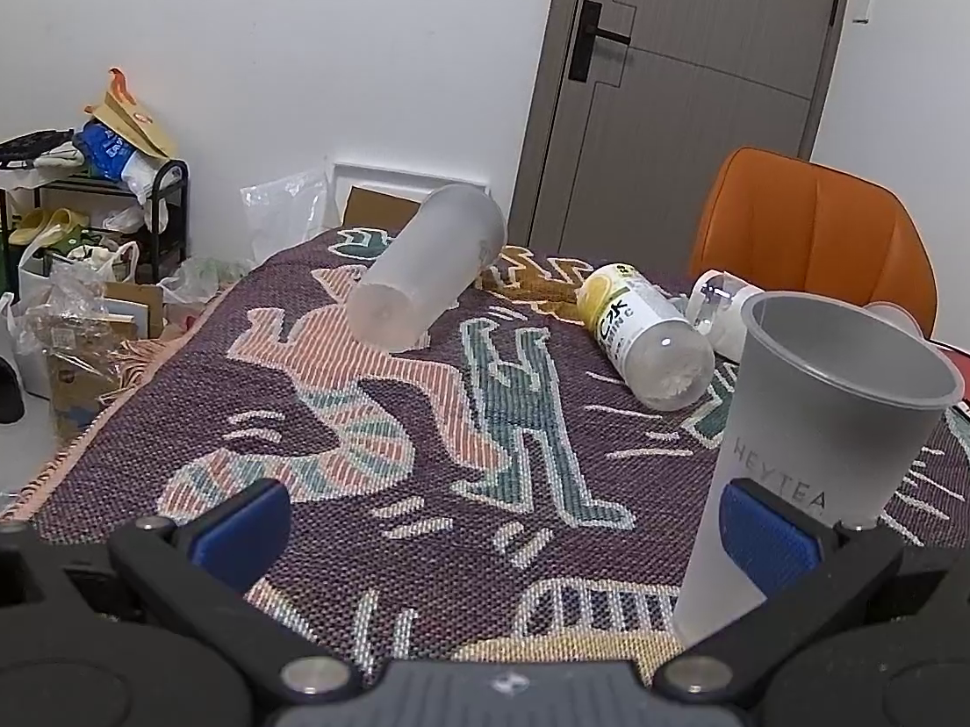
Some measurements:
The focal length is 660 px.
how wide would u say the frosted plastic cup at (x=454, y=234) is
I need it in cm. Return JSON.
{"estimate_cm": 6.5}
